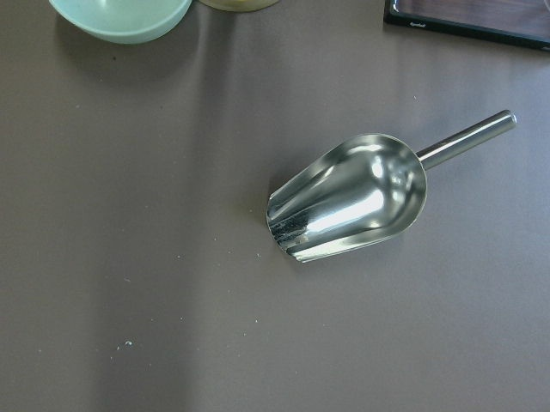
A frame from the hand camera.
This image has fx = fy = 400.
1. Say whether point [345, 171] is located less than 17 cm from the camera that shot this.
no
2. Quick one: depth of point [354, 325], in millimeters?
The camera is 383 mm from point [354, 325].
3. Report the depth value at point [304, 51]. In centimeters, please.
Depth: 39.8 cm.
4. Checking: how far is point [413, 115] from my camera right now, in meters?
Point [413, 115] sits about 0.403 m away.
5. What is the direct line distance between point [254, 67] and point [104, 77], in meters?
About 0.145 m apart.
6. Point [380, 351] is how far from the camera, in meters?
Approximately 0.383 m.
